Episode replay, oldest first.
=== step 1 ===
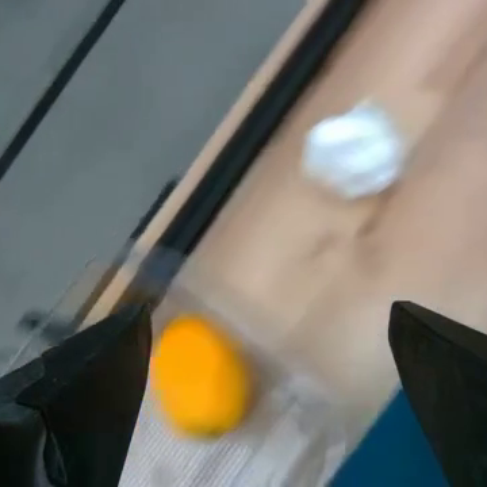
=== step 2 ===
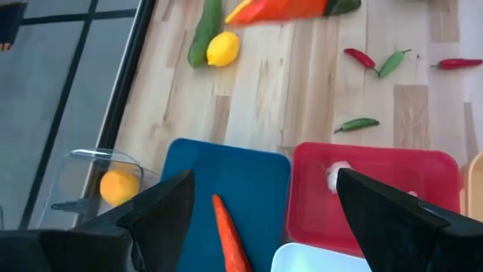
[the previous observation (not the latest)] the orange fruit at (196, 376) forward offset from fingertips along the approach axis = 11.0 cm
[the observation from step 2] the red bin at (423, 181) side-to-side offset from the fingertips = 23.6 cm to the right
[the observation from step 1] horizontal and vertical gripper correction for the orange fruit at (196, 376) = 2.9 cm to the left, 9.6 cm down
